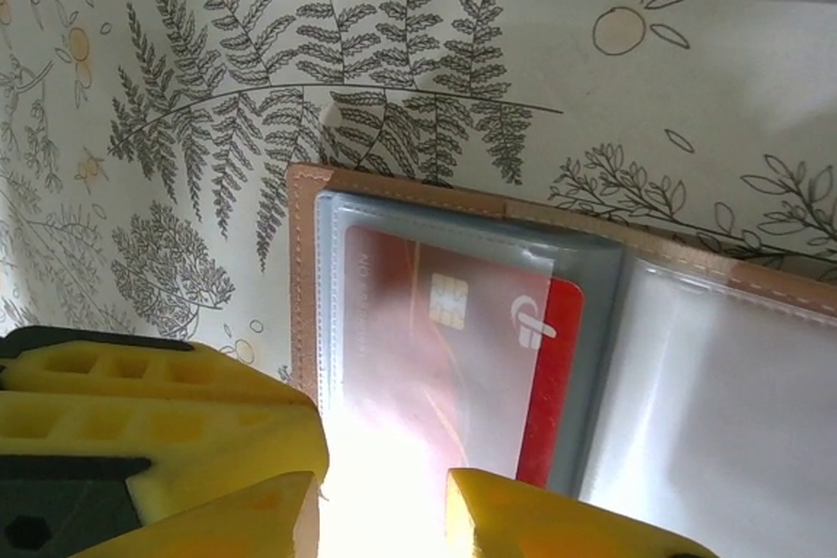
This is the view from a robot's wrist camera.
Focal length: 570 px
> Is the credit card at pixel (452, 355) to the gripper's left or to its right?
Right.
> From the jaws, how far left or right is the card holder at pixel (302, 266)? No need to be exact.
2 centimetres left.
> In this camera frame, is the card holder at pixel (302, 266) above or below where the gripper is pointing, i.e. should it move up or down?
Up.
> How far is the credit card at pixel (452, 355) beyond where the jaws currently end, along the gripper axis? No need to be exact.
3 centimetres.
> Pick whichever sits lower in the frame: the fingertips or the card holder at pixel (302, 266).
The fingertips.
